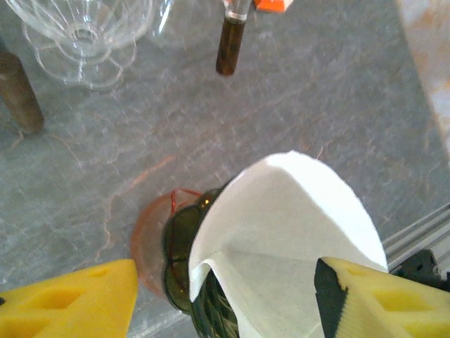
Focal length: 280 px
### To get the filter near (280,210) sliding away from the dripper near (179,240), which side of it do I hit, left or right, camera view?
left

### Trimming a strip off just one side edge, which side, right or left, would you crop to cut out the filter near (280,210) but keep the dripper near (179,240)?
right

